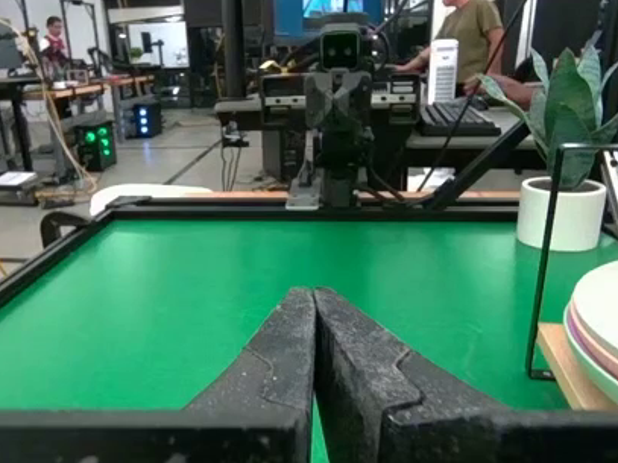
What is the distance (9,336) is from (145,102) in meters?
5.127

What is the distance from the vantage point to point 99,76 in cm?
477.8

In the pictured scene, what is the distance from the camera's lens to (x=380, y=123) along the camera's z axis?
0.600 meters

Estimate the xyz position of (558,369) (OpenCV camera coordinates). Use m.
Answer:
(0.158, 0.088, 0.326)

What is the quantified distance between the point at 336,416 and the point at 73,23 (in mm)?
5947

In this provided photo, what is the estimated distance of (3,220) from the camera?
3392 millimetres

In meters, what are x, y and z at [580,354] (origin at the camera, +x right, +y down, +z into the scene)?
(0.150, 0.068, 0.285)

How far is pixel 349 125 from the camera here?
1.849 ft

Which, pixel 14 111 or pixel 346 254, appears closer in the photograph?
pixel 346 254

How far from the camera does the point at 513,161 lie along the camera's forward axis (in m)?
0.828

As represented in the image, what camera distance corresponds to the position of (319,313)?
92 millimetres

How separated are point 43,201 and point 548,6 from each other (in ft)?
13.187

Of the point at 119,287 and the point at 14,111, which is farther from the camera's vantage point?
the point at 14,111

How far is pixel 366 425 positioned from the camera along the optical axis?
0.224ft

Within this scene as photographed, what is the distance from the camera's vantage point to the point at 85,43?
510.5cm

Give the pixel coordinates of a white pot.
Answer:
[564, 182]

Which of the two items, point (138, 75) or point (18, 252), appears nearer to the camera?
point (18, 252)

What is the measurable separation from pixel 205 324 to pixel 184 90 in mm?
5271
